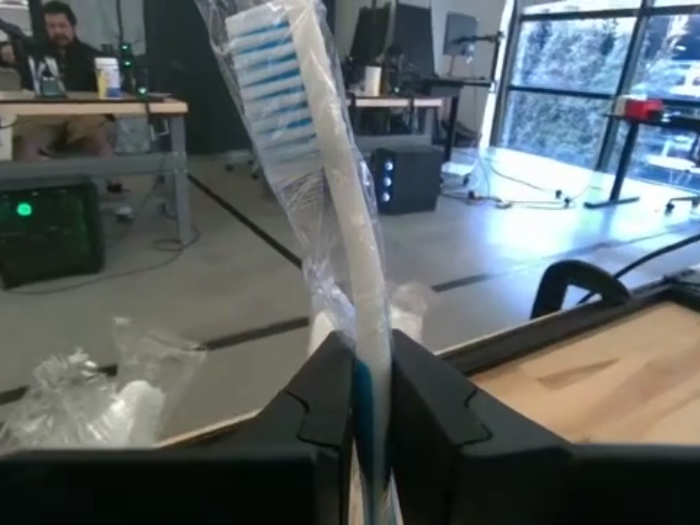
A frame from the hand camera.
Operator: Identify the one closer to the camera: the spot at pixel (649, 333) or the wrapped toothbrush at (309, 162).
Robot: The wrapped toothbrush at (309, 162), I think.
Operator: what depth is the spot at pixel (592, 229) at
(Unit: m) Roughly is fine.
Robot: It's 3.58 m away.
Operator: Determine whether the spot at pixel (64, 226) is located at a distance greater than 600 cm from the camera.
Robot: Nope.
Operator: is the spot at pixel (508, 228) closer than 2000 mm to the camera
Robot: Nope.
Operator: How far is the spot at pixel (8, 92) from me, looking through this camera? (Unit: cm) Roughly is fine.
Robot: The camera is 249 cm from the spot at pixel (8, 92).
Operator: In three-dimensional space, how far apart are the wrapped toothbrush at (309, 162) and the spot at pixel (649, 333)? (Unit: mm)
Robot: 553 mm
